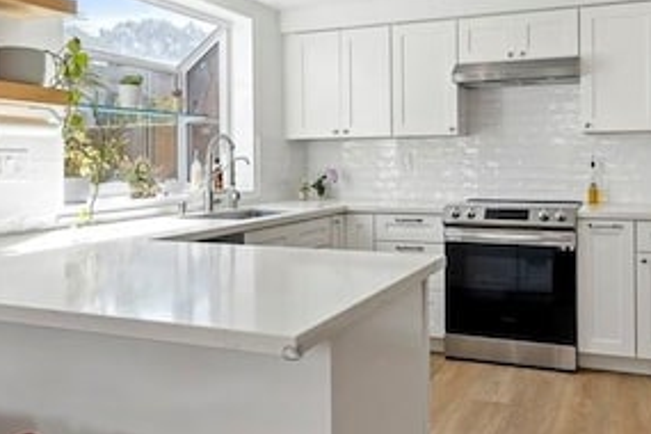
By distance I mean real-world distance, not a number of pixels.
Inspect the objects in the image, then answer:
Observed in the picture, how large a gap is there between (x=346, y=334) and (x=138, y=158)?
2.53 m

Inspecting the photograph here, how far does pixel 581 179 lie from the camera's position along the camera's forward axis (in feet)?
12.9

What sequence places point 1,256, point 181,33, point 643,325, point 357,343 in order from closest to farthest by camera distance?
point 357,343, point 1,256, point 643,325, point 181,33

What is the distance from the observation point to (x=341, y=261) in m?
1.77

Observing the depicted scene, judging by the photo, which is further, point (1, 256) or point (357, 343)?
point (1, 256)

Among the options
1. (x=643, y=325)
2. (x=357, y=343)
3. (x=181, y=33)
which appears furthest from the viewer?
(x=181, y=33)

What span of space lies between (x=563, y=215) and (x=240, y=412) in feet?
8.54

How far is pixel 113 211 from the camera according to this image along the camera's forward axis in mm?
3304

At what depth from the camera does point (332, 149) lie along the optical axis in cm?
480

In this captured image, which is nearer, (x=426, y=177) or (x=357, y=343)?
(x=357, y=343)

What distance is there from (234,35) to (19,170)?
2.02m

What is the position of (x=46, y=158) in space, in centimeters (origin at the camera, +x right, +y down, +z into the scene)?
(-117, -26, 278)

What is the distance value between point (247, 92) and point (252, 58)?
0.77 ft

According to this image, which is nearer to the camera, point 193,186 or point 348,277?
point 348,277

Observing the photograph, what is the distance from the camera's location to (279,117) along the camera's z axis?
4.57 m

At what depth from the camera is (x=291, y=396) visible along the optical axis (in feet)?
4.34

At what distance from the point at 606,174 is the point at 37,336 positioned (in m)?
3.42

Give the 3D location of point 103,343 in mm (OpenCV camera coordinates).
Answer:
(-502, 284, 1545)

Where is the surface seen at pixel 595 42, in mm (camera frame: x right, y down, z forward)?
(1653, -1071, 3558)

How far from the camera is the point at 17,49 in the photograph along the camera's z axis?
2.40 m

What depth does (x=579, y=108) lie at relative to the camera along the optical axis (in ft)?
12.5

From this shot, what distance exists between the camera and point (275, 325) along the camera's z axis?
3.69 feet

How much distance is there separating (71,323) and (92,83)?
1947 millimetres
